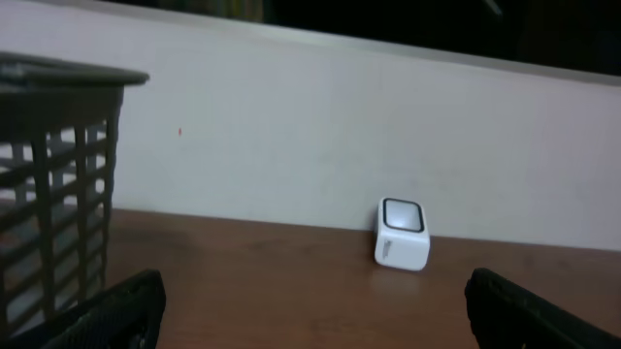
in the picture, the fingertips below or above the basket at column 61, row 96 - below
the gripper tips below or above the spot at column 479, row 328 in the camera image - above
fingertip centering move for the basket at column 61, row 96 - left: 15 centimeters, then up: 3 centimeters
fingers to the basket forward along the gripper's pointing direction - 11 centimeters
